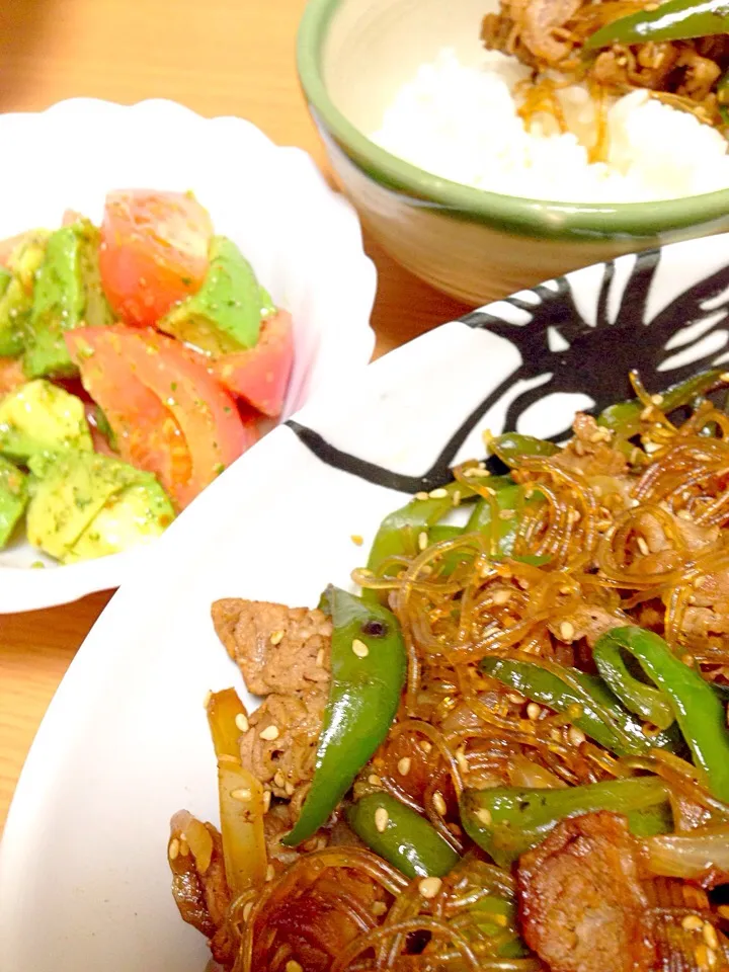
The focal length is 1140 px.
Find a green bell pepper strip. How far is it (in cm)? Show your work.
Position in the image: (353, 703)
Endpoints: (307, 838), (378, 605)
Size in pixels = sqrt((378 - 307)^2 + (838 - 605)^2) = 244 px
True size ≈ 4.5 cm
Depth = focal length * true size / size in pixels = 1140 * 4.5 / 244 = 21.0 cm
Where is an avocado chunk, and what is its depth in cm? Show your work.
Position in the image: (64, 299)
Endpoints: (42, 376), (86, 220)
Size in pixels = sqrt((86 - 42)^2 + (376 - 220)^2) = 162 px
True size ≈ 4.3 cm
Depth = focal length * true size / size in pixels = 1140 * 4.3 / 162 = 30.3 cm
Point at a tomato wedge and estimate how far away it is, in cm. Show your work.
Position in the image: (160, 406)
Endpoints: (85, 327), (223, 469)
Size in pixels = sqrt((223 - 85)^2 + (469 - 327)^2) = 198 px
True size ≈ 5.0 cm
Depth = focal length * true size / size in pixels = 1140 * 5.0 / 198 = 28.8 cm
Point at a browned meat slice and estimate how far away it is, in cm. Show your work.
Position in the image: (274, 644)
Endpoints: (212, 613), (328, 670)
Size in pixels = sqrt((328 - 212)^2 + (670 - 613)^2) = 129 px
True size ≈ 2.5 cm
Depth = focal length * true size / size in pixels = 1140 * 2.5 / 129 = 22.1 cm
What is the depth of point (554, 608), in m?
0.220
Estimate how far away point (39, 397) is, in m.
0.290
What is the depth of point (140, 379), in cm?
28.7
